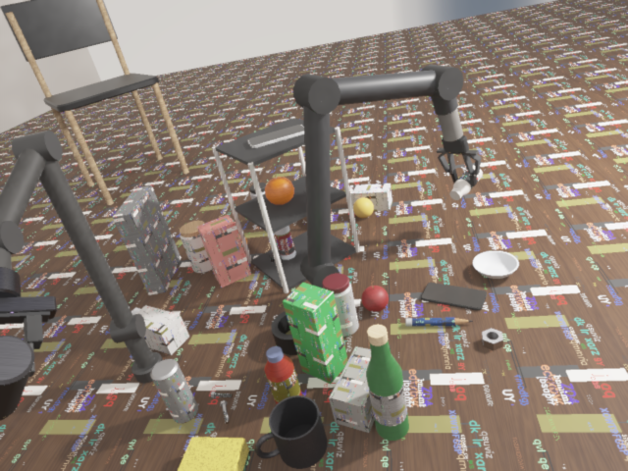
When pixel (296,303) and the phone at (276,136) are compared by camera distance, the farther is the phone at (276,136).
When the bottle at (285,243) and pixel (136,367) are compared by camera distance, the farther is the bottle at (285,243).
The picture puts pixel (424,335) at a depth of 1.00 metres.
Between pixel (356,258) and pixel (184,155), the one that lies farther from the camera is pixel (184,155).
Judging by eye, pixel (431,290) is 1.11 metres from the camera.
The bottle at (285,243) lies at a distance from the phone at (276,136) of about 0.32 metres.
